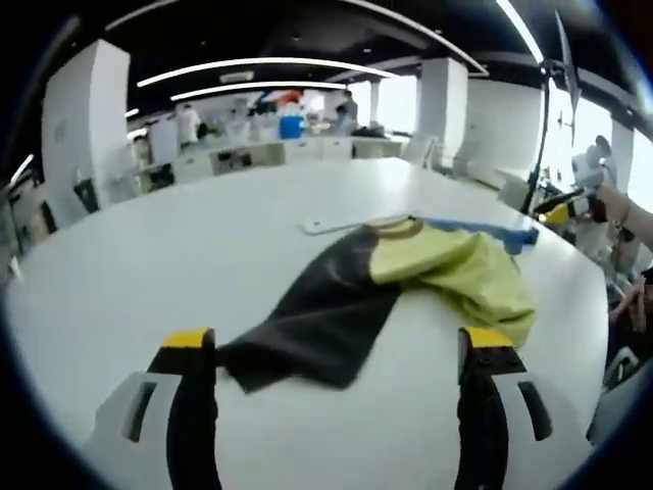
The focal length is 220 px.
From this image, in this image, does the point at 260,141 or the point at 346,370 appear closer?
the point at 346,370

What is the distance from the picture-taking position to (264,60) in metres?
3.32

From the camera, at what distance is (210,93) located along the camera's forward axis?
4223mm

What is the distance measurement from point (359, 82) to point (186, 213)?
6527 millimetres

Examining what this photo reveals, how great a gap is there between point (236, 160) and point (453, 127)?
14.426 ft

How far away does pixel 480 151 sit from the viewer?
3711mm

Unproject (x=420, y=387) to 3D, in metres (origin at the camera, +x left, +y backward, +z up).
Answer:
(-0.080, -0.155, -0.136)

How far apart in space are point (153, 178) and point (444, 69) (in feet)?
17.19

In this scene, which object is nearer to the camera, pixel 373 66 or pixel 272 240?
pixel 272 240

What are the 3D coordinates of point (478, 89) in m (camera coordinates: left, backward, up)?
(-3.226, -3.171, 3.385)

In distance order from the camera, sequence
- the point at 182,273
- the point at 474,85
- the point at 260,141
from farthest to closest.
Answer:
the point at 474,85
the point at 260,141
the point at 182,273

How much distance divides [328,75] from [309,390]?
6.94m

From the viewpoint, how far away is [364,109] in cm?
520.4

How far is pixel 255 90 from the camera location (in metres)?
4.56

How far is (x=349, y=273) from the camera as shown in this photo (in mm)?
274

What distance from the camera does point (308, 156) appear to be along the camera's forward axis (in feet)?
7.04

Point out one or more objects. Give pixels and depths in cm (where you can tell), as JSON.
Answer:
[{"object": "white round table", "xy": [204, 235], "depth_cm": 37.4}, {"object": "brown collar", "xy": [398, 231], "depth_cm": 39.4}, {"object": "stand", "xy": [544, 132]}]

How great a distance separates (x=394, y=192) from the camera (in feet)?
2.00
